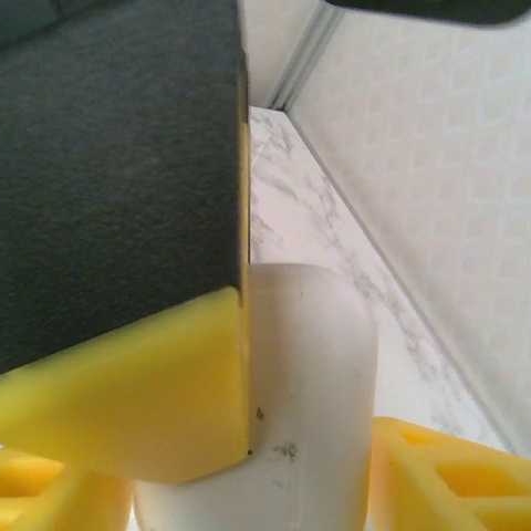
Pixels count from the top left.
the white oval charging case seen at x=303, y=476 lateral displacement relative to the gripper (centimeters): right: 1
